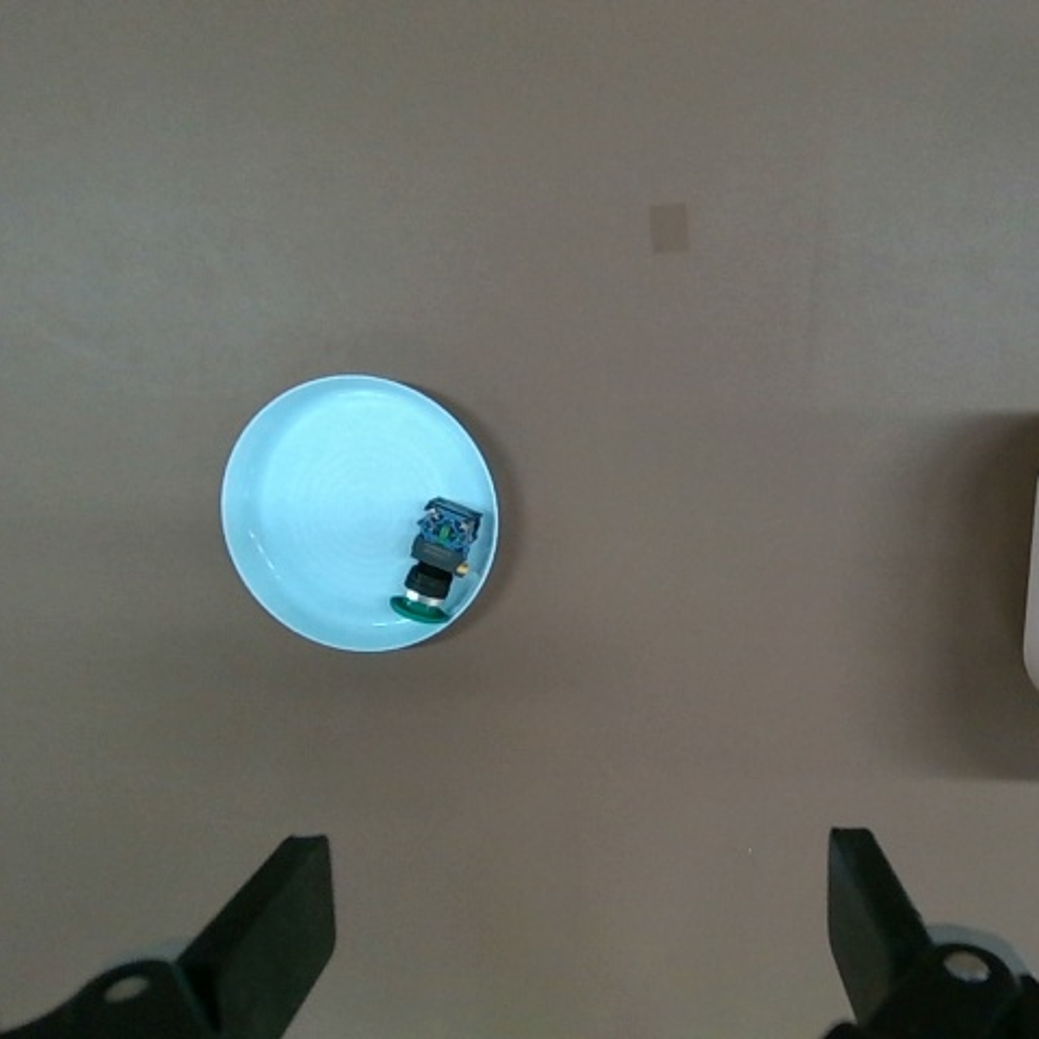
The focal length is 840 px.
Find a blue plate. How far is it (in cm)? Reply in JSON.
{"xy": [336, 466], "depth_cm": 56.6}
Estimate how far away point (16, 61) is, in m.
0.531
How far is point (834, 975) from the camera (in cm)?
61.7
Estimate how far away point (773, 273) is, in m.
0.537
